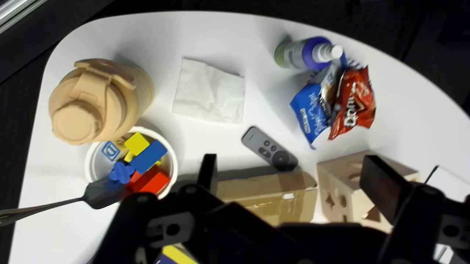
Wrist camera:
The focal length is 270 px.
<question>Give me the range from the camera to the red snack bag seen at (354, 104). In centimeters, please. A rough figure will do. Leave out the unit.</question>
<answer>51</answer>
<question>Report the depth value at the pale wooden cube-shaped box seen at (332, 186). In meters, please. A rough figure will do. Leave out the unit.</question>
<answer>0.57</answer>
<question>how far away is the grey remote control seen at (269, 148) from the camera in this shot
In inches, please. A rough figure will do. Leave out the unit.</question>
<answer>23</answer>
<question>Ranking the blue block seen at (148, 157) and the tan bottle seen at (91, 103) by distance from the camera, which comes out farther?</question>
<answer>blue block</answer>
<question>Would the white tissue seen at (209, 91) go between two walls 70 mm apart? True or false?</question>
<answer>False.</answer>
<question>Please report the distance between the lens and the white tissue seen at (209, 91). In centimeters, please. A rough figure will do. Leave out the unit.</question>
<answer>51</answer>
